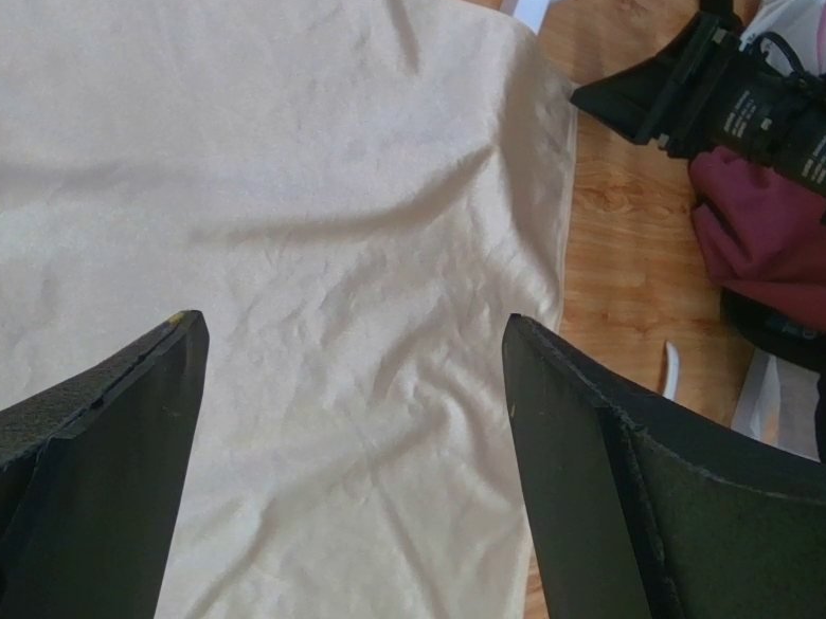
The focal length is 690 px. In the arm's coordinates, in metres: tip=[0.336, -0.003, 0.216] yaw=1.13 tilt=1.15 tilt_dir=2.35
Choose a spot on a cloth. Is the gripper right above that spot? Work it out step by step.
Cloth: at (146, 144)
Where the gripper would land: (78, 337)
Error right in the image ≈ 0.024 m
Error up in the image ≈ 0.094 m
Image right, in the arm's axes = (cos(yaw), sin(yaw)) = (cos(1.13), sin(1.13)) = (0.427, 0.904)
Image up, in the arm's axes = (-sin(yaw), cos(yaw)) = (-0.904, 0.427)
Move = error right × image right + error up × image up = 0.024 × (0.427, 0.904) + 0.094 × (-0.904, 0.427) = (-0.075, 0.062) m
Target = tip + move = (0.336, -0.003) + (-0.075, 0.062) = (0.261, 0.059) m
Distance to move = √((-0.075)² + 0.062²) = 0.097 m
Lined up (within 0.02 m)? 0.097 ≥ 0.02, so no
